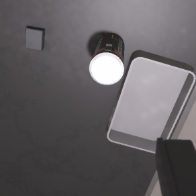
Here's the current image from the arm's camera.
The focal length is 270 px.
- The can near (108, 59) is it farther from camera than the surface at (97, 184)? Format: JSON
- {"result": false}
- Please compare the tray near (149, 100) and the surface at (101, 187) and say which is nearer to the camera. Format: JSON
- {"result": "tray near (149, 100)"}
- Estimate the distance that separates the can near (108, 59) and the surface at (144, 85). (in metres) Format: JSON
- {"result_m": 0.177}
- Looking at this photo, what's the depth of the surface at (57, 62), in metres? Format: JSON
- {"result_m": 0.553}
